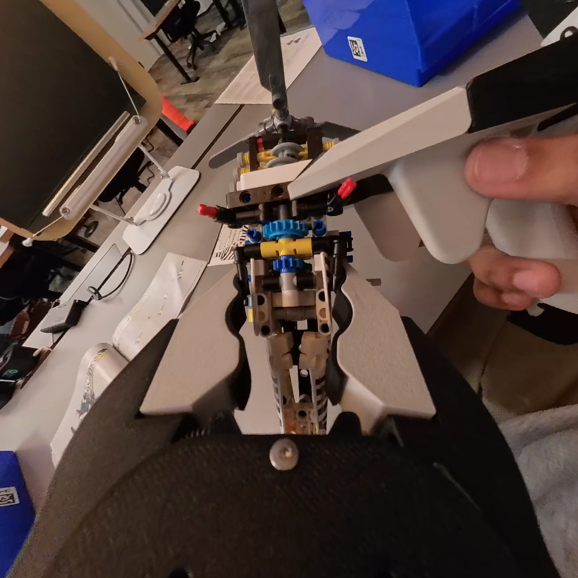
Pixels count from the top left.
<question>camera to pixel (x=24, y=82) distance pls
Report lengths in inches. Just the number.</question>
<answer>13.9</answer>
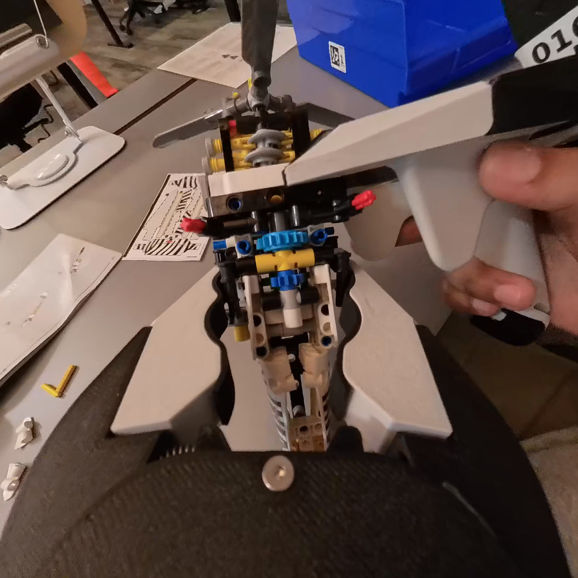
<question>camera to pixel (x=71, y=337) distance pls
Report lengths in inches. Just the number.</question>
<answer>10.3</answer>
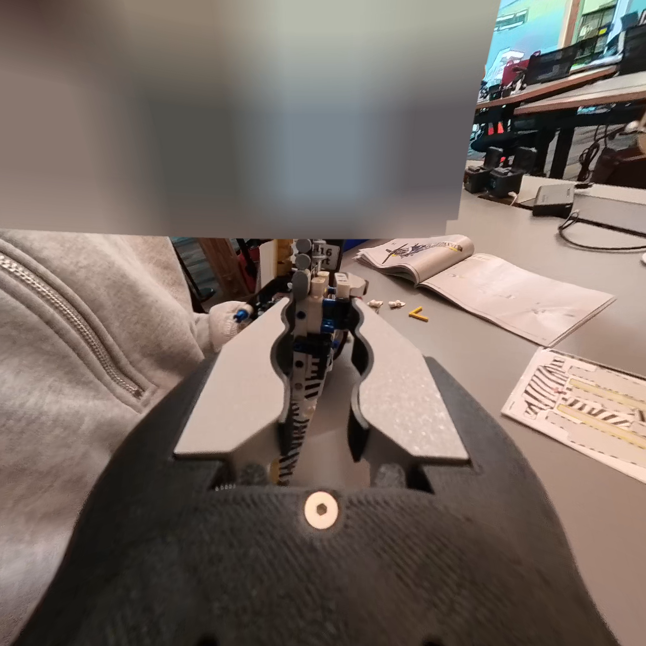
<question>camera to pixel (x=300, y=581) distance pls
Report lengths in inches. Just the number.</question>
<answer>1.6</answer>
